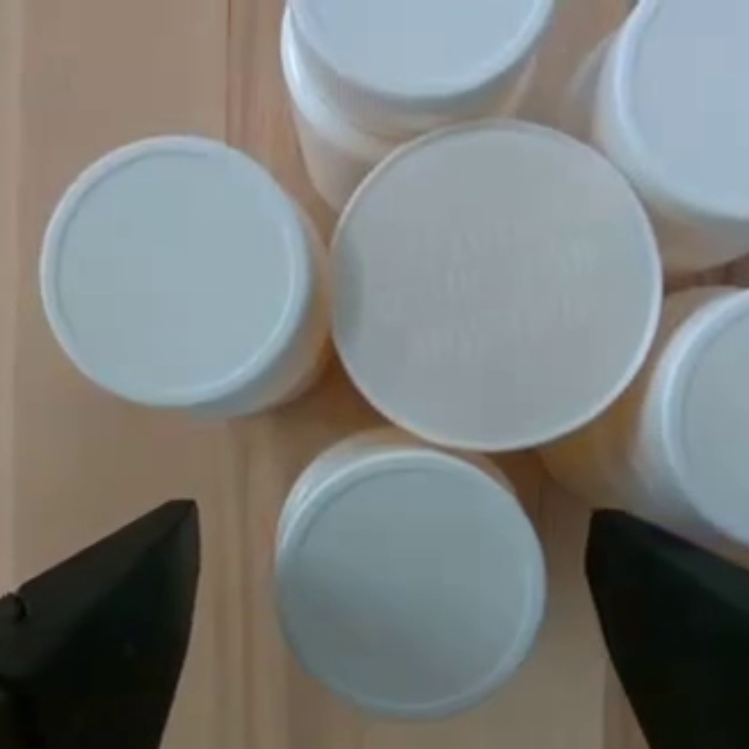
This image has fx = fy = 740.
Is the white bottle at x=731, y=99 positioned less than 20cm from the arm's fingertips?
yes
